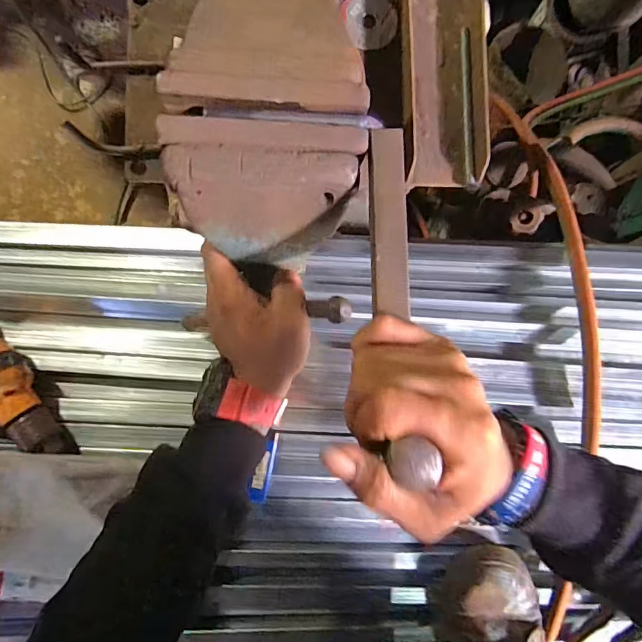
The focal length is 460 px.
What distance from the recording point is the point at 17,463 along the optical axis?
482 mm

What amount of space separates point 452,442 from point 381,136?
184mm

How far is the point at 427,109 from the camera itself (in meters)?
0.482

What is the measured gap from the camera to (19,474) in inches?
19.15

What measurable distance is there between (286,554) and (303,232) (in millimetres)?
446

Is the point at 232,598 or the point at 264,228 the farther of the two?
the point at 232,598

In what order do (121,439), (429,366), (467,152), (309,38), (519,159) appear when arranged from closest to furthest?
(429,366) < (309,38) < (467,152) < (121,439) < (519,159)

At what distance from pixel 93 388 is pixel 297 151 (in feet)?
1.442

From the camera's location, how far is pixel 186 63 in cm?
27.1

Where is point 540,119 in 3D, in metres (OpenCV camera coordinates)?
(0.402, -0.371, 0.823)

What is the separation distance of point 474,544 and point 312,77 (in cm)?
51.3

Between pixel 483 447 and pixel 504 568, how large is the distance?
406 mm

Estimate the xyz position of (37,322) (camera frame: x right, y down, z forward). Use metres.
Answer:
(-0.356, 0.001, 0.578)

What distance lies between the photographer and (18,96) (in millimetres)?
1160

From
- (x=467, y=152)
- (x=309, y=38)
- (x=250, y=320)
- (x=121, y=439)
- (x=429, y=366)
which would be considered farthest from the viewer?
(x=121, y=439)

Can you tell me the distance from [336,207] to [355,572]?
0.495 metres

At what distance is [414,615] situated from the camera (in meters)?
0.594

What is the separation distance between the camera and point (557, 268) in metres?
0.553

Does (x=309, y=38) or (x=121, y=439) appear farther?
(x=121, y=439)

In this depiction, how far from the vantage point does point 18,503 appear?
504 mm

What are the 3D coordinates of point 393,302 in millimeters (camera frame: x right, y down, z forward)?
(43, -11, 268)

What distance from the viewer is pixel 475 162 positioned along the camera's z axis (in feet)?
1.539

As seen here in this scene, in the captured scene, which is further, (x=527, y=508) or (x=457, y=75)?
(x=457, y=75)
